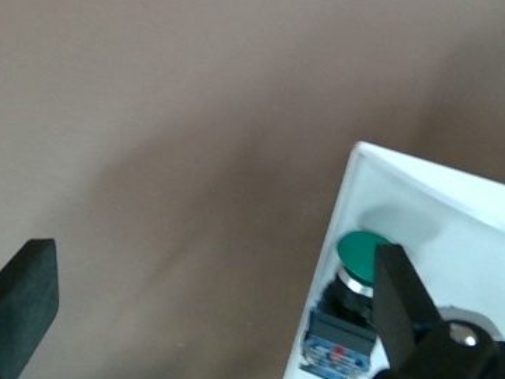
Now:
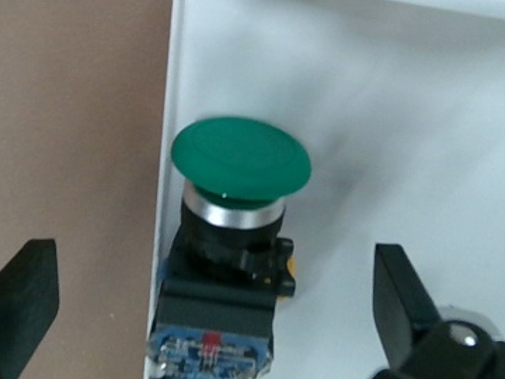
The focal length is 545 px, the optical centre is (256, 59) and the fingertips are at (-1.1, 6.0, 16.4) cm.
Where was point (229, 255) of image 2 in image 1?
[358, 308]
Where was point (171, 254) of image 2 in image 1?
[323, 300]
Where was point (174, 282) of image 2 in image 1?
[323, 315]
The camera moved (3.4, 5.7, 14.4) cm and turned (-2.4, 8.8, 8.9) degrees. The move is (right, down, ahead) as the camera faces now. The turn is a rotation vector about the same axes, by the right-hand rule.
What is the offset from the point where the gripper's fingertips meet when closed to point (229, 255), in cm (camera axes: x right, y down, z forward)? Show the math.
Match in image 1: (358, 308)
Lens distortion: small
Without the rotation = (358, 308) rotated by (2.4, -8.8, -8.9) degrees = (306, 264)
Parallax in x = 306 − 229 = 77 px
Pixels from centre = 306 − 256 = 50 px
Depth = (focal length × move right − pixels from centre × move ahead) ÷ parallax = (545 × 3.4 − 50 × 14.4) ÷ 77 = (1853 − 720) ÷ 77 = 1133 ÷ 77 = 14.7 cm
Right of the camera = (x − centre x) × depth ÷ focal length = (229 − 256) × 14.7 ÷ 545 = -0.7 cm
Down from the camera = (y − centre y) × depth ÷ focal length = (255 − 59) × 14.7 ÷ 545 = 5.3 cm
From the fingertips = (right, down, depth) − fingertips = (-0.7, 5.3, 14.7) − (-1.1, 6.0, 16.4) = (0.4, -0.7, -1.7) cm
If I closed now, would that point be between the fingertips? yes
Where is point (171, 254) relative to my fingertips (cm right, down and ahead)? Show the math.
Match in image 1: (323, 300)
Lens distortion: small
Without the rotation = (323, 300) rotated by (2.4, -8.8, -8.9) degrees = (272, 264)
Parallax in x = 272 − 171 = 101 px
Pixels from centre = 272 − 256 = 16 px
Depth = (focal length × move right − pixels from centre × move ahead) ÷ parallax = (545 × 3.4 − 16 × 14.4) ÷ 101 = (1853 − 230.4) ÷ 101 = 1622.6 ÷ 101 = 16.1 cm
Right of the camera = (x − centre x) × depth ÷ focal length = (171 − 256) × 16.1 ÷ 545 = -2.5 cm
Down from the camera = (y − centre y) × depth ÷ focal length = (254 − 59) × 16.1 ÷ 545 = 5.8 cm
From the fingertips = (right, down, depth) − fingertips = (-2.5, 5.8, 16.1) − (-1.1, 6.0, 16.4) = (-1.4, -0.2, -0.3) cm
If I closed now, would that point be between the fingertips? yes
